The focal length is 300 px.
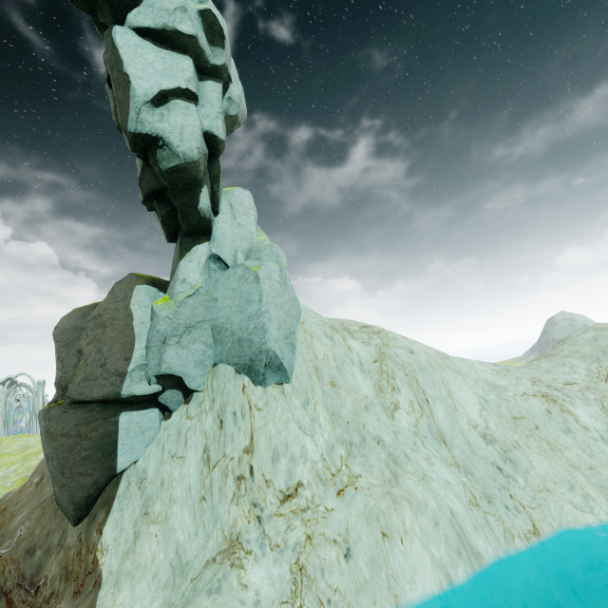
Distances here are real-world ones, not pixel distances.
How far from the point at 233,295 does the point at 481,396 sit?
14.5 metres

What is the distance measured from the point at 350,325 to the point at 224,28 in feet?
55.9

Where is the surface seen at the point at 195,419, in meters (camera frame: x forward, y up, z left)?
(14.52, -5.51, 5.19)

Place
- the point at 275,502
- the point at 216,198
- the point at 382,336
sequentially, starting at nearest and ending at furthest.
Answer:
the point at 275,502
the point at 216,198
the point at 382,336

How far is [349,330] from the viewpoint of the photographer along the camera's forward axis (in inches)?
739

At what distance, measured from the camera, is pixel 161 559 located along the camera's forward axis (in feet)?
39.1

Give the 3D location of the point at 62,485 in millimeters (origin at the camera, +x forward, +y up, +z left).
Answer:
(13438, -8042, 10687)

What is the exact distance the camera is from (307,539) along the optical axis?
36.3 ft

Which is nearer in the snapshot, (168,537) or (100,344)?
(168,537)

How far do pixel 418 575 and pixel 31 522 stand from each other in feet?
54.3

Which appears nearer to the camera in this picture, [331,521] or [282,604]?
[282,604]

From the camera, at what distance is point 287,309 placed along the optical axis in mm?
16156

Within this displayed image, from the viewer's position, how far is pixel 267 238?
65.6 ft

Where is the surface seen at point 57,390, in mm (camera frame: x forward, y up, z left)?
(15320, -4381, 12424)

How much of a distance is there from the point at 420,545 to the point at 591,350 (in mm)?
17734

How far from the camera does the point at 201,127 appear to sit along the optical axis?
45.3 feet

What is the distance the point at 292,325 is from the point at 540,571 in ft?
44.8

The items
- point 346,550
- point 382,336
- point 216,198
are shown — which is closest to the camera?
point 346,550

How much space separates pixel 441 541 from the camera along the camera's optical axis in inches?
437

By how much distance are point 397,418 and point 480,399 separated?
5.40 meters

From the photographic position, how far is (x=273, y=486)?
41.3 ft

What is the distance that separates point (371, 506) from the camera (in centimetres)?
1158

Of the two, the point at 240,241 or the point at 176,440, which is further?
the point at 240,241
